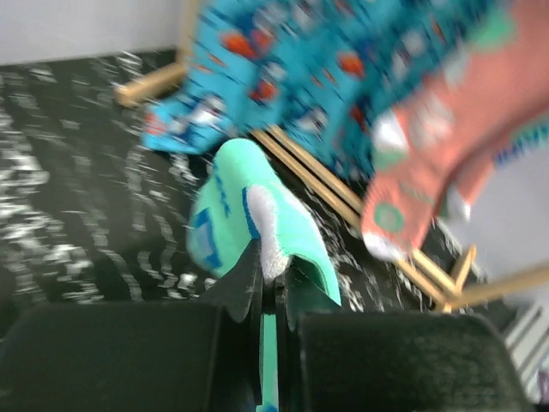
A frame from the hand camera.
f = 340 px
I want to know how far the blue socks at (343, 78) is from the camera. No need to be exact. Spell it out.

forty-two centimetres

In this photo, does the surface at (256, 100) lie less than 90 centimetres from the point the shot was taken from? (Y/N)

Y

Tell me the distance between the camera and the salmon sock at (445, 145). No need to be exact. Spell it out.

thirty-seven centimetres

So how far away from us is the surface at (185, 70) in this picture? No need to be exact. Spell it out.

fifty-nine centimetres

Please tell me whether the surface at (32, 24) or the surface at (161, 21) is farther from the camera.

the surface at (161, 21)

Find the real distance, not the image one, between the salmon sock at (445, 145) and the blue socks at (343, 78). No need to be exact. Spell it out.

fifteen centimetres

